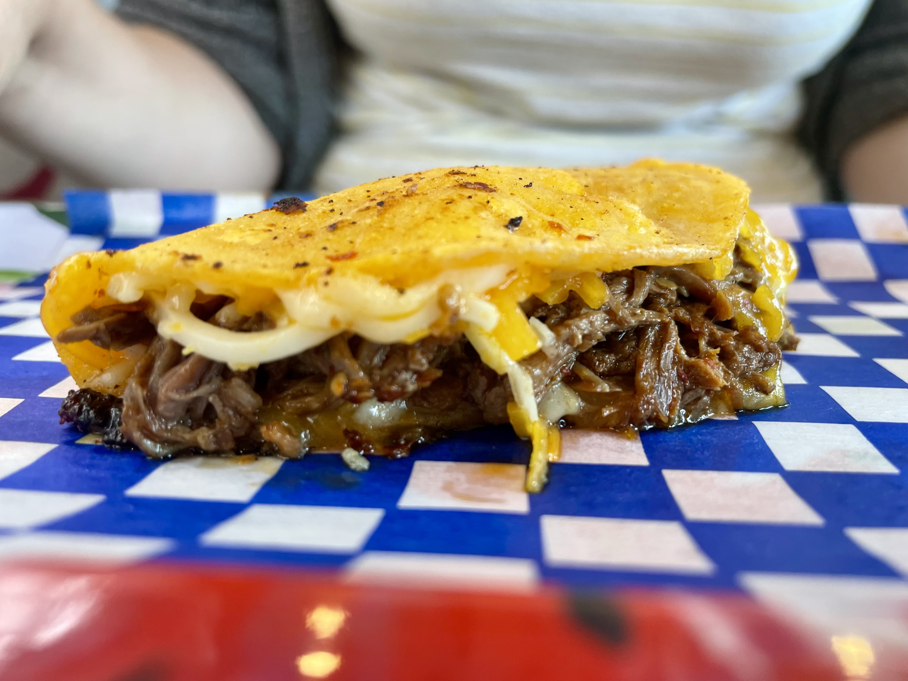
- depth from camera for the shredded beef filling at (433, 378)
[A] 14 inches
[B] 7 inches
- [B]
- Give me the range from the camera to the melted white cheese at (320, 314).
[A] 6 inches
[B] 3 inches
- [A]
- Depth reading at the spot at pixel (853, 564)?
[A] 4 inches
[B] 5 inches
- [B]
- Give me the range from the camera to the spot at pixel (137, 328).
[A] 25 inches
[B] 11 inches
[C] 16 inches
[D] 7 inches
- [D]
- camera to the spot at pixel (665, 345) distance pls
[A] 12 inches
[B] 8 inches
[C] 17 inches
[D] 5 inches
- [B]
- The shredded beef filling at (433, 378) is how far from the melted white cheese at (320, 314)? Roughly is fine.
- 1 inch
- I want to know how far the spot at pixel (627, 249) is from the camera.
[A] 72 inches
[B] 7 inches
[C] 33 inches
[D] 15 inches
- [B]
